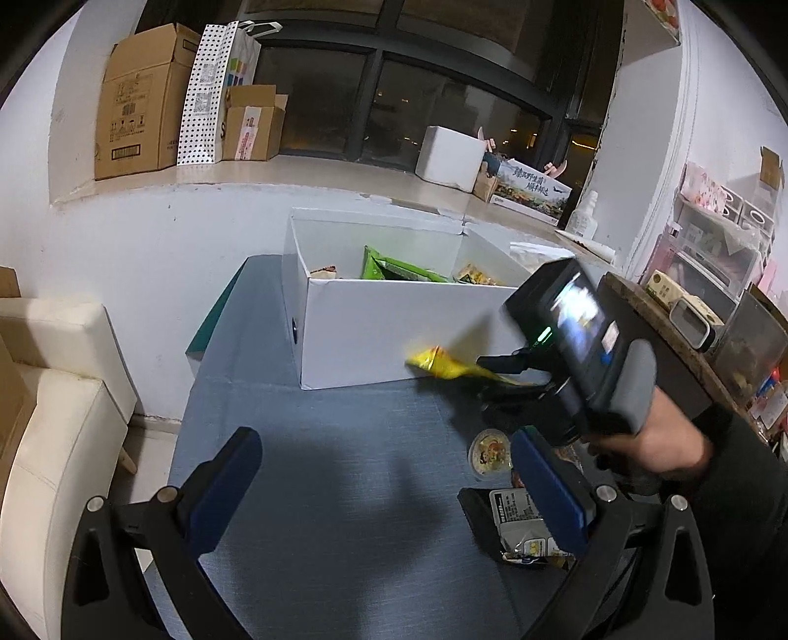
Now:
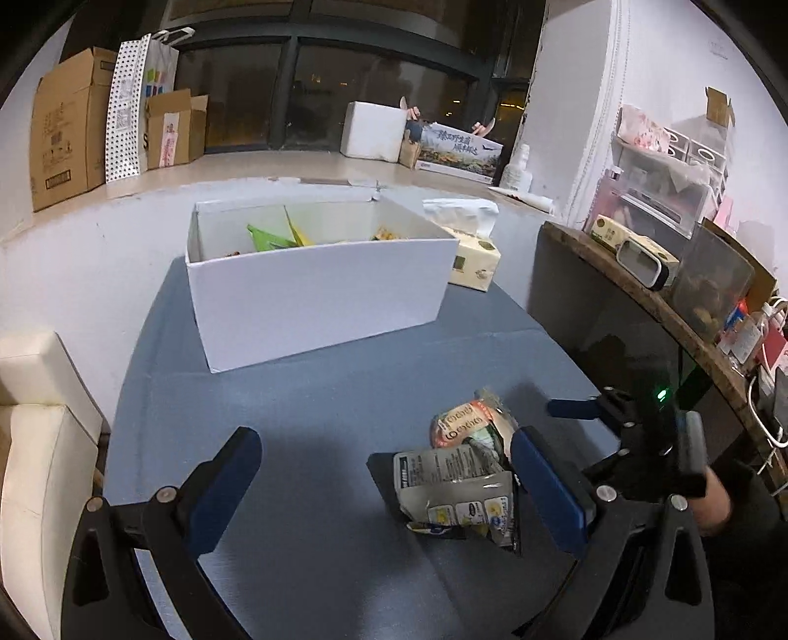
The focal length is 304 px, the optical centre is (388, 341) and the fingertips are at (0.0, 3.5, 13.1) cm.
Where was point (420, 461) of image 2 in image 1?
[513, 499]
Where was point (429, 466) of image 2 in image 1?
[521, 504]
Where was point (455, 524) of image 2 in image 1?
[544, 555]
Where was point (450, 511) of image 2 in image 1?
[542, 544]
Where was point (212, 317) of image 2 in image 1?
[320, 334]
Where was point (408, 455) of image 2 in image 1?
[502, 492]
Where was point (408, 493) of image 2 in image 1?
[506, 527]
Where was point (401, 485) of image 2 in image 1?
[500, 519]
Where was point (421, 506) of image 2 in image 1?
[518, 539]
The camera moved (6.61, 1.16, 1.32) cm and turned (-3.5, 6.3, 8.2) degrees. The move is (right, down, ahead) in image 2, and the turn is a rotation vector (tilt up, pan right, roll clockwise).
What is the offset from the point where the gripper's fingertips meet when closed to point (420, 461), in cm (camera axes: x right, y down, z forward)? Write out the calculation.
Match in image 1: (513, 499)
Lens distortion: too large to triangulate
Depth by eye ≈ 20.0 cm
Right of the camera ≈ 2.2 cm
Down from the camera ≈ 8.5 cm
Offset = (right, down, depth) − fingertips = (2.2, 8.5, 20.0) − (0.0, 3.5, 13.1) = (2.2, 5.0, 6.9) cm
Between the fingers? no
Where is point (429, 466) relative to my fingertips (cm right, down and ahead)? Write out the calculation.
Match in image 1: (521, 504)
Lens distortion: too large to triangulate
Depth by eye ≈ 19.5 cm
Right of the camera ≈ 2.8 cm
Down from the camera ≈ 8.6 cm
Offset = (right, down, depth) − fingertips = (2.8, 8.6, 19.5) − (0.0, 3.5, 13.1) = (2.8, 5.1, 6.4) cm
Between the fingers? no
